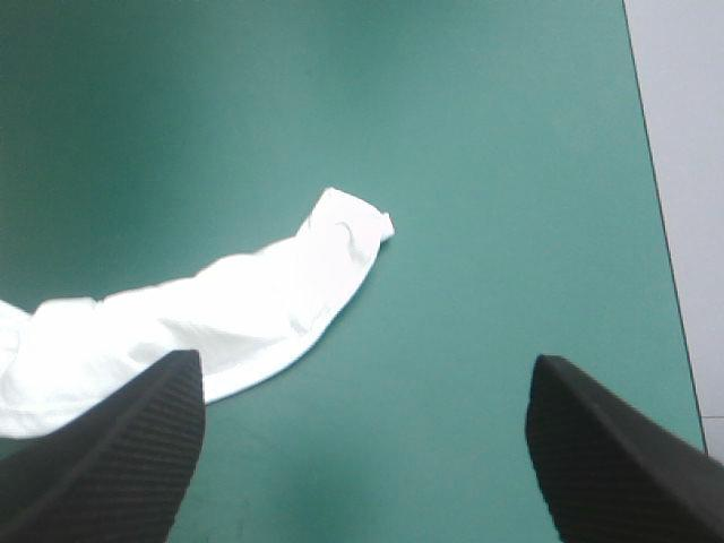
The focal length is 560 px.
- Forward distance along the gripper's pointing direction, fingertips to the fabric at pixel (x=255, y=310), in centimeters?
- 26.3 centimeters
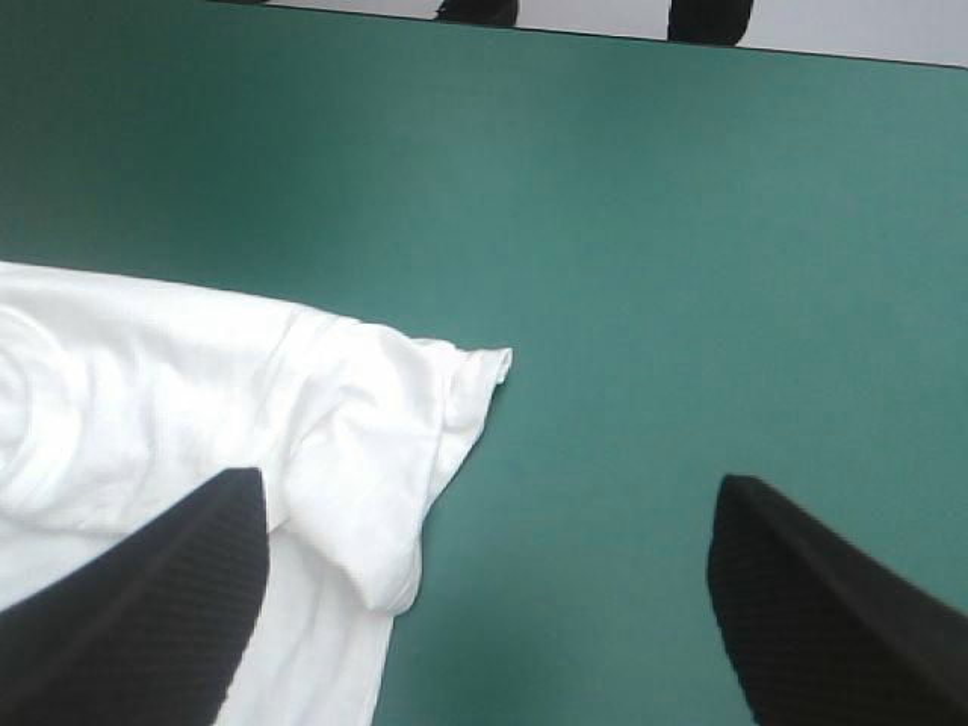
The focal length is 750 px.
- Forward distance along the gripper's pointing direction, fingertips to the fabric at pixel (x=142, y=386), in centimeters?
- 26.3 centimeters
